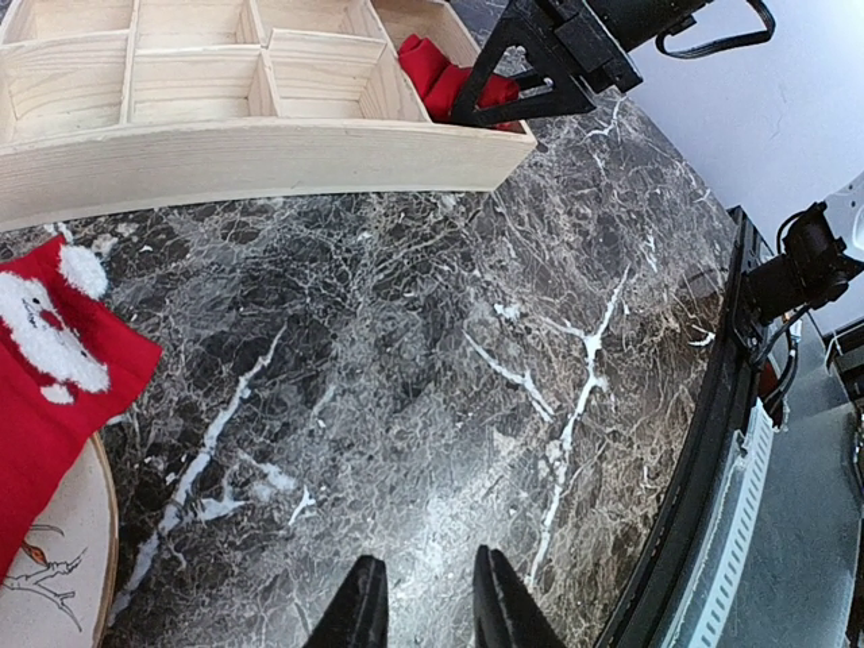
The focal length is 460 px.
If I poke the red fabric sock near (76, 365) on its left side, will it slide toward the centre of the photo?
yes
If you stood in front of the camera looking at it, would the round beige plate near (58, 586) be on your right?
yes
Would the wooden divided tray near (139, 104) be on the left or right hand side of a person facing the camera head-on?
right
